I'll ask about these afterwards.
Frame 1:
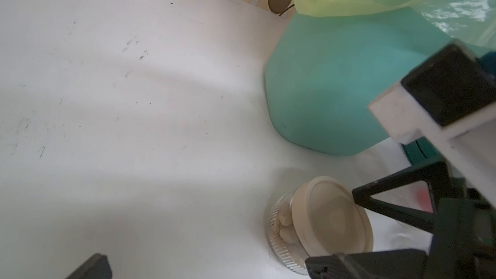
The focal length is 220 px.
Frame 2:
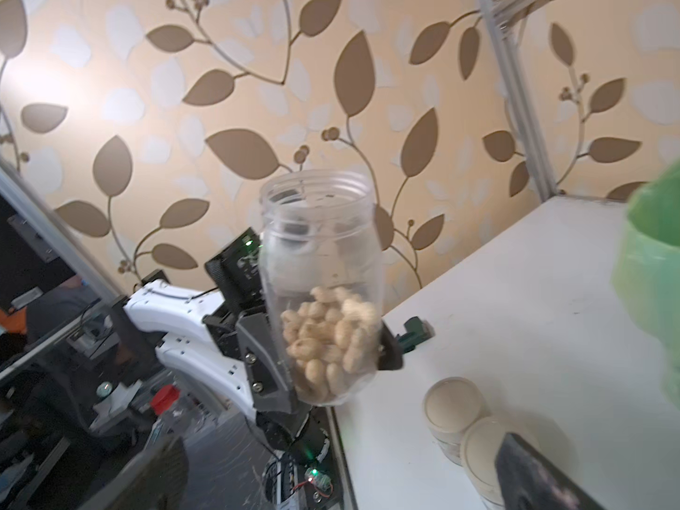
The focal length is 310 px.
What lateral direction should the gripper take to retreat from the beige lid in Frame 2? left
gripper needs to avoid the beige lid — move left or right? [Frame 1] left
